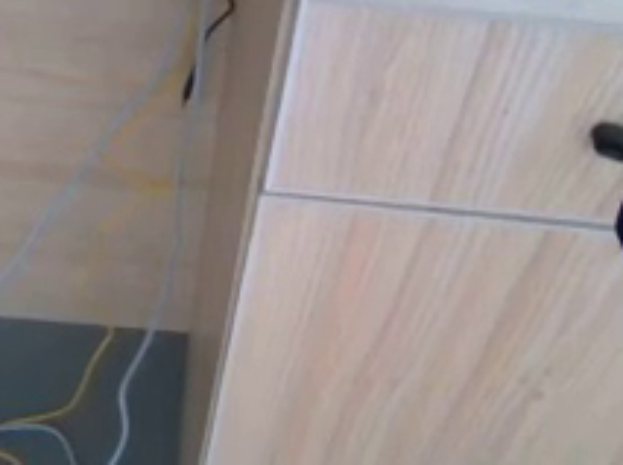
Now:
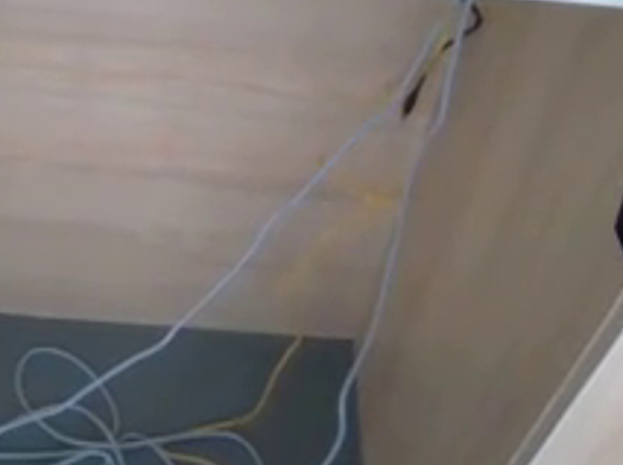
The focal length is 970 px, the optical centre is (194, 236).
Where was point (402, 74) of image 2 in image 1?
[173, 59]
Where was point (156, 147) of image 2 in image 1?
out of view
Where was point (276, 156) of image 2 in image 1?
[67, 143]
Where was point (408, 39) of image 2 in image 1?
[173, 23]
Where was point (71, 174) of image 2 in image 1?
out of view
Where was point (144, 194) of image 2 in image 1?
out of view
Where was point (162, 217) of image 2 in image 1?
out of view
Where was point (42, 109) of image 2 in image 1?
out of view
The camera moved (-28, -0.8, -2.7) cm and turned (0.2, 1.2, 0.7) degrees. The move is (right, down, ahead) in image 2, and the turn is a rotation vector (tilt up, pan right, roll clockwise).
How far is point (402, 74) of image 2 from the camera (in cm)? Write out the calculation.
Same point in image 1: (173, 59)
Lens distortion: small
Without the rotation = (173, 59) rotated by (-0.2, -1.2, -0.7) degrees = (151, 63)
Disparity in x = 151 − 402 = -251 px
Pixels from centre = 151 − 194 = -43 px
Depth = (focal length × move right − pixels from centre × move ahead) ÷ disparity = (970 × (-28) − (-43) × (-2.7)) ÷ (-251) = (-27160 − 116.1) ÷ (-251) = -27276.1 ÷ (-251) = 108.7 cm
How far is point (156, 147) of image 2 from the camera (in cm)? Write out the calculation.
Same point in image 1: out of view, so can't triangulate
Depth by eye ≈ 119.3 cm
